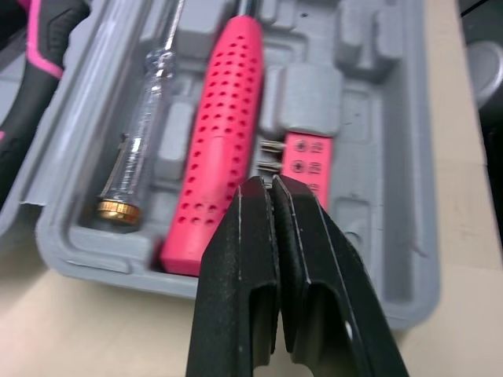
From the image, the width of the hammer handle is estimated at 22 millimetres.
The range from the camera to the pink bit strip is 109 millimetres.
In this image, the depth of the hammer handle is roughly 108 millimetres.
